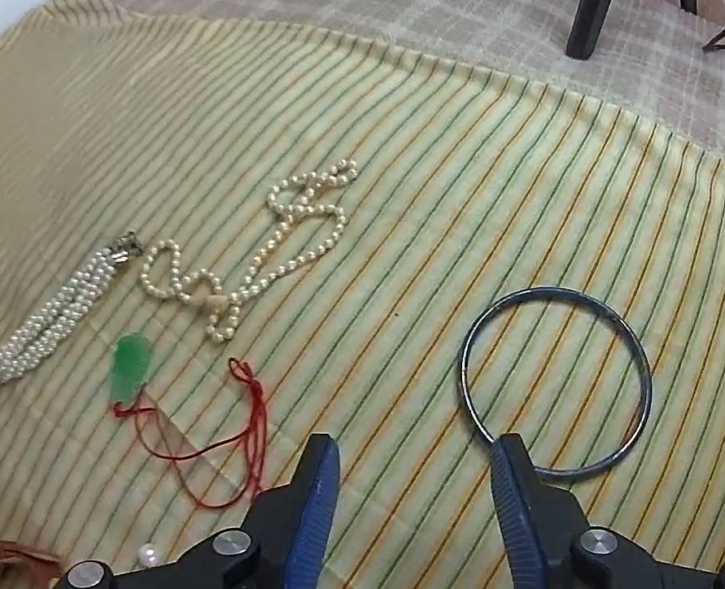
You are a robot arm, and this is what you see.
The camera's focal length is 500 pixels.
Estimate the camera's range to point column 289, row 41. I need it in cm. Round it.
26 cm
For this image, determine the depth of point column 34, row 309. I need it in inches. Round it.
8 in
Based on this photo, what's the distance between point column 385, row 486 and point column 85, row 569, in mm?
103 mm
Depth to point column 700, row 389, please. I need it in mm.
148 mm
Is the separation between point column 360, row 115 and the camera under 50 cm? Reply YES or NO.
YES
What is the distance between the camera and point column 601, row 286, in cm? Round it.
17 cm
